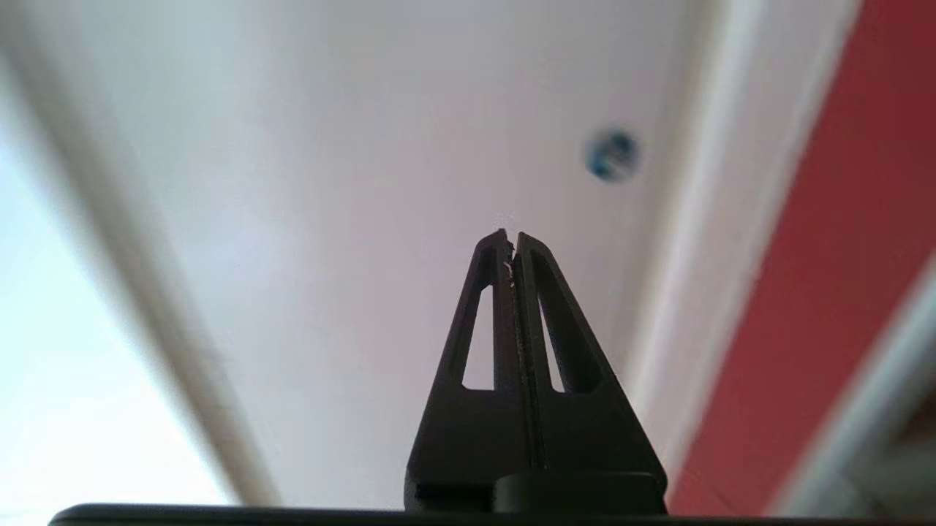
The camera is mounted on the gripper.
**To grasp the blue lock, what opening width is needed in meters? No need to be exact. Leave out the unit.**
0.06

**How far does the blue lock lie from the point of view of this shot in meters? No need to be exact. Leave out the unit.**
0.49

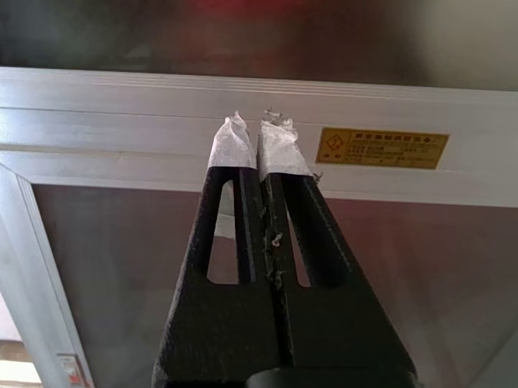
**How far does the silver crossbar lie from the point of view of this shot in meters? No need to be exact. Leave out the unit.**
0.34

